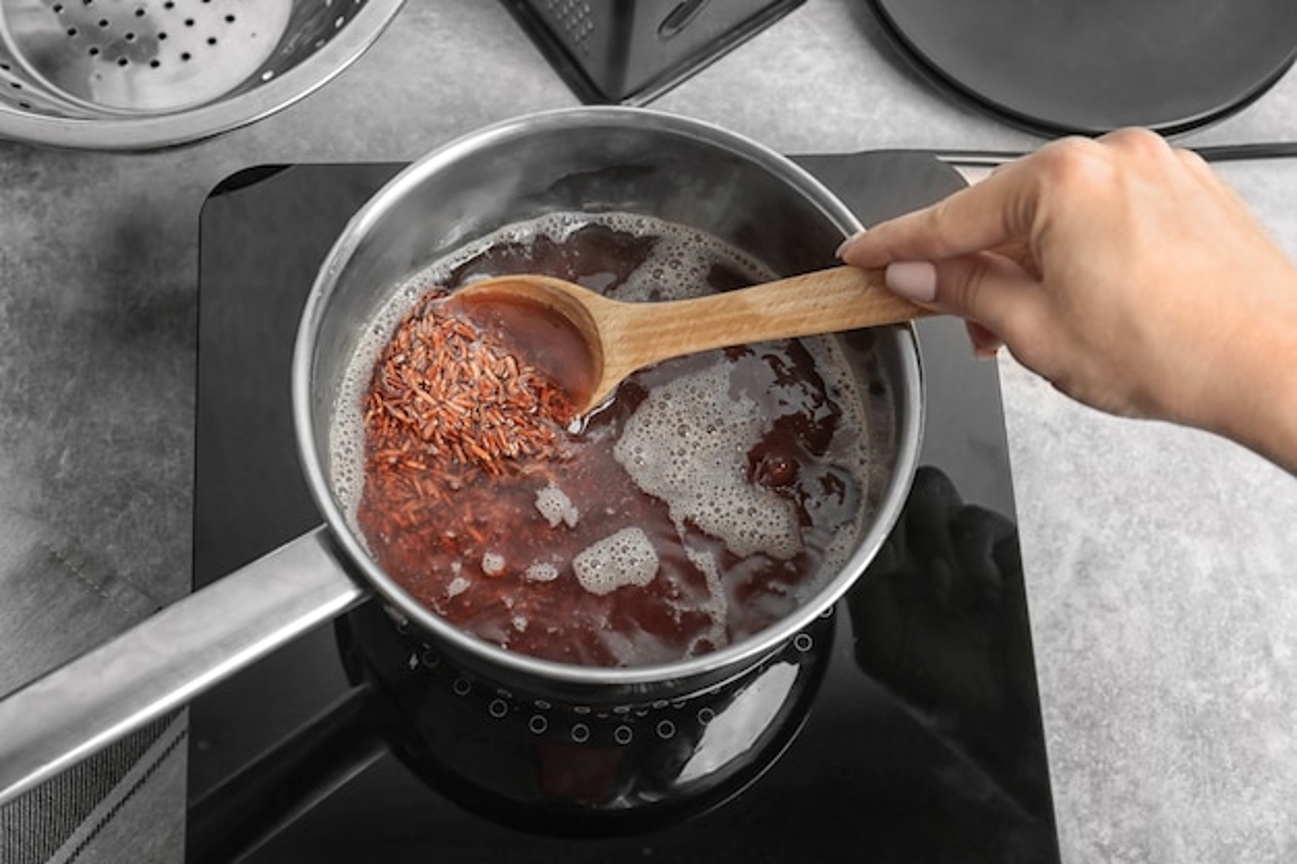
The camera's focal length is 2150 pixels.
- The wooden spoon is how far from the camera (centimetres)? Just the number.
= 69.3
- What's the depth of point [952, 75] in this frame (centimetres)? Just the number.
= 87.8
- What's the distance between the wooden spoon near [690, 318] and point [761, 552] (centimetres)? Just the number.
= 8.1
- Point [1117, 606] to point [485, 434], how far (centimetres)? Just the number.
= 25.9
